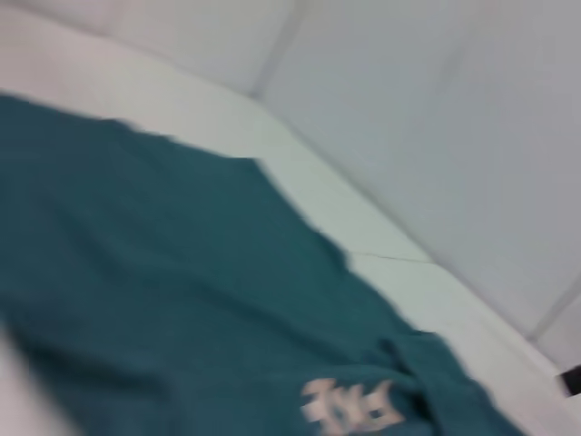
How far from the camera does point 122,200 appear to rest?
519 millimetres

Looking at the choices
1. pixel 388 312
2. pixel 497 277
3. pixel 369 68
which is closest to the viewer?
pixel 388 312

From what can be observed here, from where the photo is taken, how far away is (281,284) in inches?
21.73

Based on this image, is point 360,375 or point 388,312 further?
point 388,312

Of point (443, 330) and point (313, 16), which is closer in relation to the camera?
point (443, 330)

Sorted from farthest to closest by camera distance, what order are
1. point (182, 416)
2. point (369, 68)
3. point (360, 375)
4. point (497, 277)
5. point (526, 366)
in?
point (369, 68) > point (497, 277) > point (526, 366) > point (360, 375) > point (182, 416)

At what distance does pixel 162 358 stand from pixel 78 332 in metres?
0.057

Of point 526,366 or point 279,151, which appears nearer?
point 526,366

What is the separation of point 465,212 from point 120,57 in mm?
645

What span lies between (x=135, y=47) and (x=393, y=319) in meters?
0.728

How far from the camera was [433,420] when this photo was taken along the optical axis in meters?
0.475

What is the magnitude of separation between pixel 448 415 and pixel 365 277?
0.787ft

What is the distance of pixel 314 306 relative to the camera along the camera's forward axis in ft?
1.803

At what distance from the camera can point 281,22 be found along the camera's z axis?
3.965ft

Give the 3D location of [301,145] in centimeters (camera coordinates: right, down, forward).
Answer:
(3.5, -15.7, 114.6)

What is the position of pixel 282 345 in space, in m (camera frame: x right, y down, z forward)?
(-0.002, 0.102, 0.455)

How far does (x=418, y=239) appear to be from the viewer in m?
1.006

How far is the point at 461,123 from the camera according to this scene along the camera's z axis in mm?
974

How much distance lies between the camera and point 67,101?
0.656 m

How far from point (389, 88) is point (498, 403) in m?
0.653

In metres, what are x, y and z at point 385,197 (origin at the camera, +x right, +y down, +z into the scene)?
(0.192, -0.046, 1.060)

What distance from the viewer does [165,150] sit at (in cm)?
68.3

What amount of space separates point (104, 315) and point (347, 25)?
0.944m
